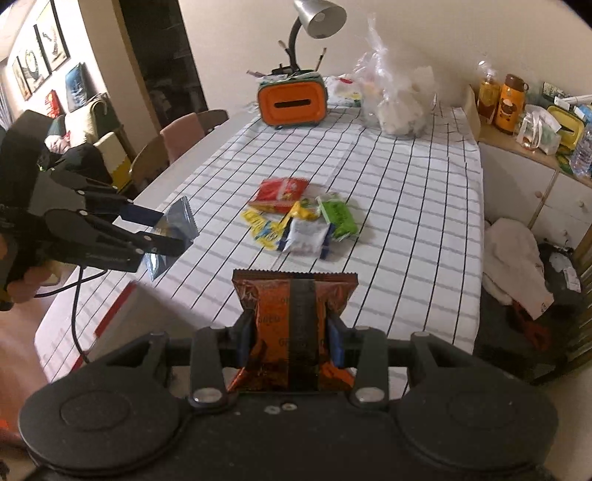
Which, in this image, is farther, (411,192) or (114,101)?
(114,101)

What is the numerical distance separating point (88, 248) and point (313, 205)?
1.319 ft

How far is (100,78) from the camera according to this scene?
1.394 m

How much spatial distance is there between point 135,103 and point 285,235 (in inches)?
85.55

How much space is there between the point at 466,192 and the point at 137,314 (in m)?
0.636

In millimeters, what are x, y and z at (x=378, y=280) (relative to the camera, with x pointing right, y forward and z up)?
(130, 394, -42)

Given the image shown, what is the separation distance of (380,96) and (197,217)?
517 mm

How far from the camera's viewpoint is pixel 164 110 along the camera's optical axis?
2910 millimetres

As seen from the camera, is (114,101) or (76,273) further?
(114,101)

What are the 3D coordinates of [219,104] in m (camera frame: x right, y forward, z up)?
(-0.377, 1.266, 0.779)

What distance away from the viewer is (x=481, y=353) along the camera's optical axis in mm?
556

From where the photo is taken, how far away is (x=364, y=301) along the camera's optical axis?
1.241ft

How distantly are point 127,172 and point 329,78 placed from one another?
1685 mm

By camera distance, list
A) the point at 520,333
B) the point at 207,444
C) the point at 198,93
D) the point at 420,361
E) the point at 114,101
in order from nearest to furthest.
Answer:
the point at 207,444, the point at 420,361, the point at 520,333, the point at 114,101, the point at 198,93

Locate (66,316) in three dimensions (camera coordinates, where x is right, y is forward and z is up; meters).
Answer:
(-0.468, 0.422, -0.135)

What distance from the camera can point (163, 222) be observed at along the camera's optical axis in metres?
0.255

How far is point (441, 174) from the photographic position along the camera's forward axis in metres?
0.530

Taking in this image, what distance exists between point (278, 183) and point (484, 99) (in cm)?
69.4

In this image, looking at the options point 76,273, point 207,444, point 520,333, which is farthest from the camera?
point 520,333

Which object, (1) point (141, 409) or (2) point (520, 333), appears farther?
(2) point (520, 333)

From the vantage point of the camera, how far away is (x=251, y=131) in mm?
749

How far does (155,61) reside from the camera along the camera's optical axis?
2408 mm

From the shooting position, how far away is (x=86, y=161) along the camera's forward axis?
1.396 metres
